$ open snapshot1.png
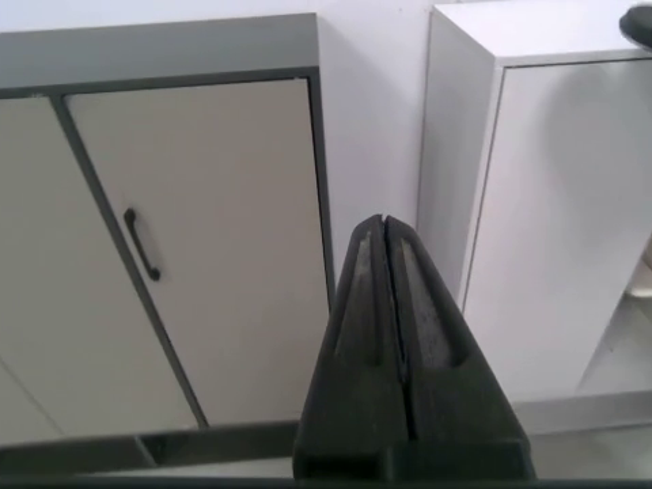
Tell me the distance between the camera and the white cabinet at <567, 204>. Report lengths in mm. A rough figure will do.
602 millimetres

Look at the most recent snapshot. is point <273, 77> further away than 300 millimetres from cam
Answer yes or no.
Yes

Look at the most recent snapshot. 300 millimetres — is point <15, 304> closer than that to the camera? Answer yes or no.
No

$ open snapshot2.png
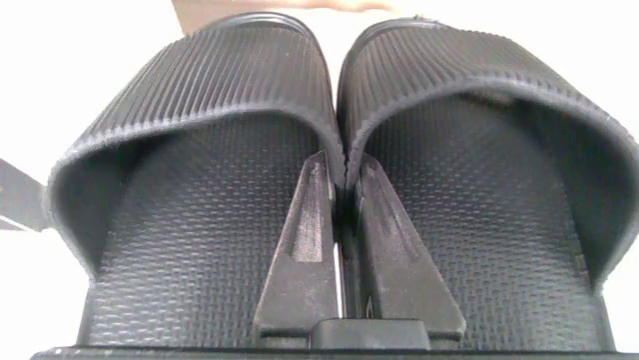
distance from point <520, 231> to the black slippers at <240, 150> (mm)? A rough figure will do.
142 millimetres

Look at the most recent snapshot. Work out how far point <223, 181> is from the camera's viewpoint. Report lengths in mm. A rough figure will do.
168 millimetres

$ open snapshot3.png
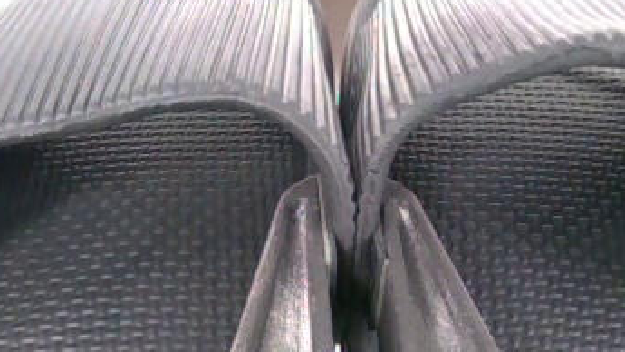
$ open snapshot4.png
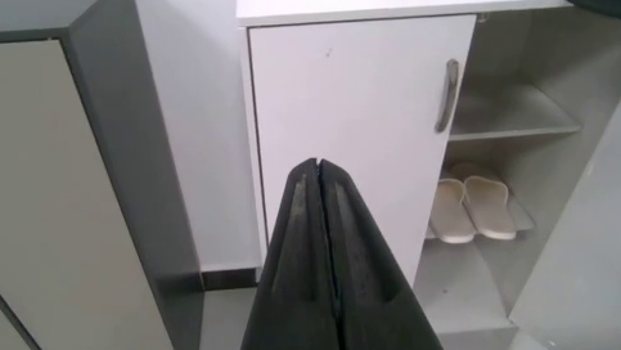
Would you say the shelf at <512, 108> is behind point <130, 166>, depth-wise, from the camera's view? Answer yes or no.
Yes

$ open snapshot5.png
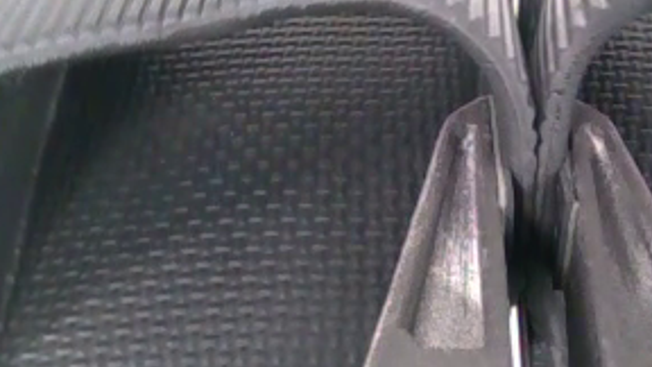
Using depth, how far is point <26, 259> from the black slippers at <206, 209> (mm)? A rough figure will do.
33 millimetres

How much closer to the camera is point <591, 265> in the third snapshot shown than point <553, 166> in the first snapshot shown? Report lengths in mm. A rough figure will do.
431 millimetres

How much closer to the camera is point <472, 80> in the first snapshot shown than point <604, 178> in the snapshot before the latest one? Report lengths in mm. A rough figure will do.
121 millimetres

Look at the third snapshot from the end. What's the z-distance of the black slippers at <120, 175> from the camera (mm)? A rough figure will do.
138 millimetres

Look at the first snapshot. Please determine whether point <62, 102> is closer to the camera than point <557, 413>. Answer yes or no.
Yes

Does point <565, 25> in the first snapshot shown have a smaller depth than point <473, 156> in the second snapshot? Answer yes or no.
No

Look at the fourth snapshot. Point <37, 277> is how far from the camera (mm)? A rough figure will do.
699 millimetres

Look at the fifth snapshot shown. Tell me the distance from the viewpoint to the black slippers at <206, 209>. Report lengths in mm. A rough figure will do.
143 millimetres

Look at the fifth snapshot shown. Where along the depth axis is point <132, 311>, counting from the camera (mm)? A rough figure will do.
139 millimetres

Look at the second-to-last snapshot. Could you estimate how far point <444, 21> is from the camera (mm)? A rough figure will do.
519 millimetres

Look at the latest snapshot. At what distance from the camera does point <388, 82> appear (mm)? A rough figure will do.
132 millimetres

